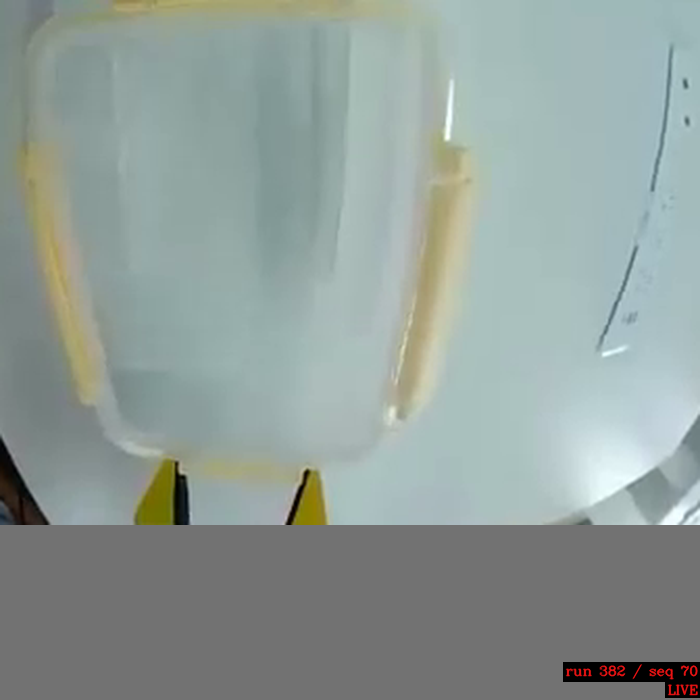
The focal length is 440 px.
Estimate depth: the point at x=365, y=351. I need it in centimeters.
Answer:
About 28.0 cm.
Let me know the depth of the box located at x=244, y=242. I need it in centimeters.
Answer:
About 24.5 cm.
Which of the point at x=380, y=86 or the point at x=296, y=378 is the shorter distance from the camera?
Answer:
The point at x=380, y=86.
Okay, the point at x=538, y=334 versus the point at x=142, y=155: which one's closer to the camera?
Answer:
The point at x=142, y=155.
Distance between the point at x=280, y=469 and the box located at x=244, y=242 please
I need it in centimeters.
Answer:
About 12.8 cm.
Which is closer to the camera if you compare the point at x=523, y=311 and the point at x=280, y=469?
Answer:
The point at x=280, y=469.
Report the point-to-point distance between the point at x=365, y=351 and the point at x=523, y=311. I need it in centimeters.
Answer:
About 14.4 cm.
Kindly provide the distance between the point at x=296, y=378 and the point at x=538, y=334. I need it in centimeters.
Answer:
About 21.5 cm.
